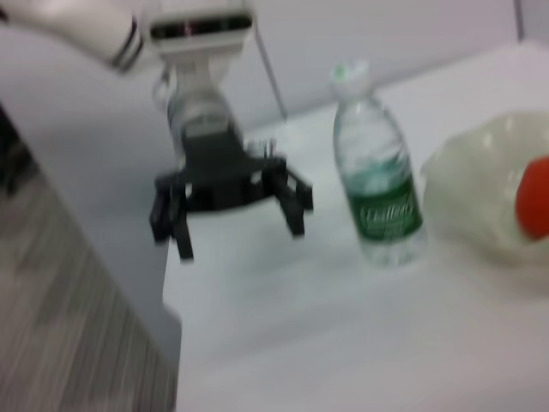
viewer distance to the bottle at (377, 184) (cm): 41.4
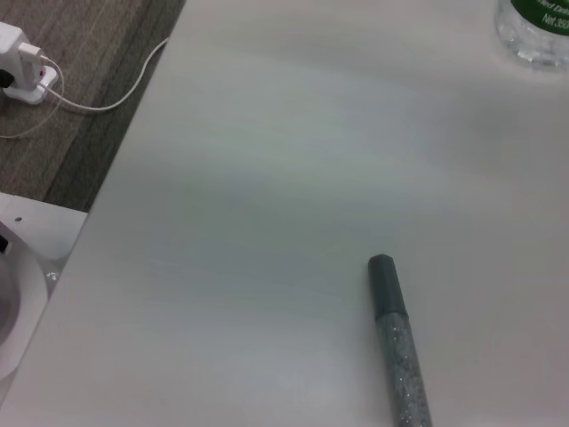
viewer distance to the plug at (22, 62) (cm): 107.2
